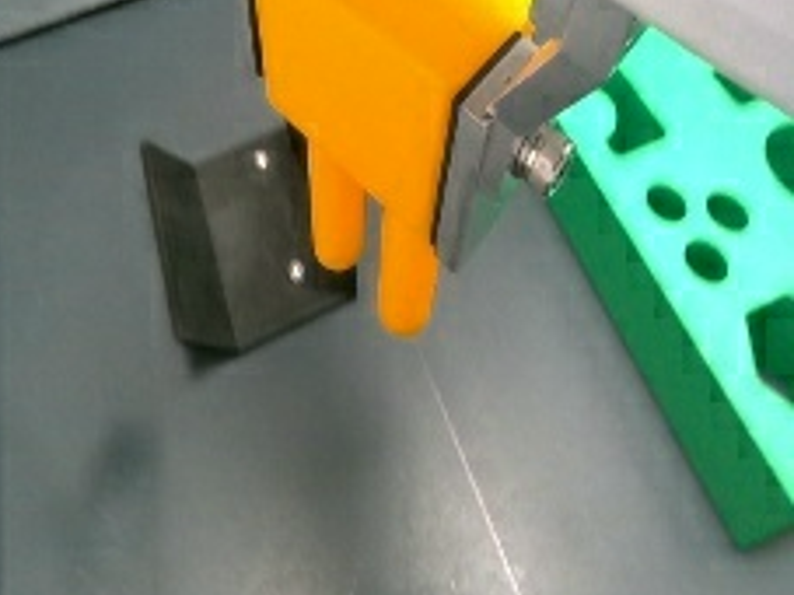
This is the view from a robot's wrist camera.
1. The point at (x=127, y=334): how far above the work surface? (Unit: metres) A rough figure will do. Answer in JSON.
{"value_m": 0.00}
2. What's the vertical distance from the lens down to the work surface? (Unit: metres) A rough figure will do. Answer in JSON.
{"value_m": 0.29}
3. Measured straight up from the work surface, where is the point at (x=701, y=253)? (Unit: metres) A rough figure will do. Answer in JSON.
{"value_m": 0.04}
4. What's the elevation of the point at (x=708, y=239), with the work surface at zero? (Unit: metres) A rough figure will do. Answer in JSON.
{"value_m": 0.05}
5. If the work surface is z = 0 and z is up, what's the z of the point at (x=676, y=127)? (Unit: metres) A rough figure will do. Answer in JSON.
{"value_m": 0.05}
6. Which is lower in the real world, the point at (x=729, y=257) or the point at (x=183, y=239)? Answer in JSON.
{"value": "point at (x=183, y=239)"}
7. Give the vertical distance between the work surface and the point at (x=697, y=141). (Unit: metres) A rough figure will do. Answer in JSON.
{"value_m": 0.05}
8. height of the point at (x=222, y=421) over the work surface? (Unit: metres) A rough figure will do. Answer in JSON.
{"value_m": 0.00}
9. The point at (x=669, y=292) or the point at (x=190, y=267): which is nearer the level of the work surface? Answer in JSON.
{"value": "point at (x=190, y=267)"}
